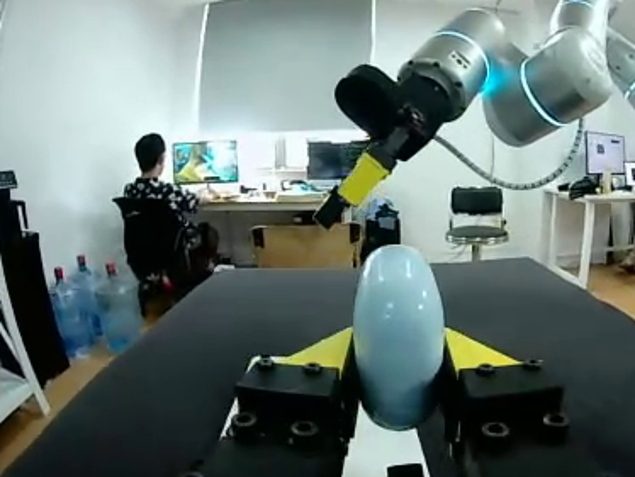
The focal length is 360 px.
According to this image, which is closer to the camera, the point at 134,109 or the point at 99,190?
the point at 99,190

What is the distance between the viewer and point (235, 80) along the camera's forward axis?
9.322ft

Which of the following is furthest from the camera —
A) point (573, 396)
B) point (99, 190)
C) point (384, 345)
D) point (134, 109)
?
point (134, 109)

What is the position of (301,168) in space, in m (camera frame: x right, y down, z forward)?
(-0.139, -0.562, 2.894)

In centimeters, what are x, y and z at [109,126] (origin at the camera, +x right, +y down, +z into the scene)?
(-157.2, -73.7, 221.8)

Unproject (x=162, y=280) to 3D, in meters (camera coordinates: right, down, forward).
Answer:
(-0.965, 0.275, 2.054)

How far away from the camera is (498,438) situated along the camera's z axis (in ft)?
0.195

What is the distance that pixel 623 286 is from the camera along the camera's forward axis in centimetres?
191.0

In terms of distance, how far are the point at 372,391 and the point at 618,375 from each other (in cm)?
33.7

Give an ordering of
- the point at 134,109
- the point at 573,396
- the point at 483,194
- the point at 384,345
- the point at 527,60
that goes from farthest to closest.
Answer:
1. the point at 134,109
2. the point at 483,194
3. the point at 527,60
4. the point at 573,396
5. the point at 384,345

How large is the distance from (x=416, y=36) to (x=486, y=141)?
1.080m

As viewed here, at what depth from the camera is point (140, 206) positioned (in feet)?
6.389

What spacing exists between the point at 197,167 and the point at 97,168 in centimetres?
85.6

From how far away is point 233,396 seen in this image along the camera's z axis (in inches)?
13.03

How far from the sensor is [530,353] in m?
0.336

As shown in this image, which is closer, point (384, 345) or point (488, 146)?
point (384, 345)

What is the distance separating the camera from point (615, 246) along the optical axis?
2.468m

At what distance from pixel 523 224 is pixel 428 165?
978 millimetres

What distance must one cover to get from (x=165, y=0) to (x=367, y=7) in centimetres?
187.5

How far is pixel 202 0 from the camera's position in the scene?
2651 millimetres

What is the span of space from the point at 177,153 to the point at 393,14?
2.149 metres

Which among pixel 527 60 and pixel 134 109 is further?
pixel 134 109

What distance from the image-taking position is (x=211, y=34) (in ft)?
9.193
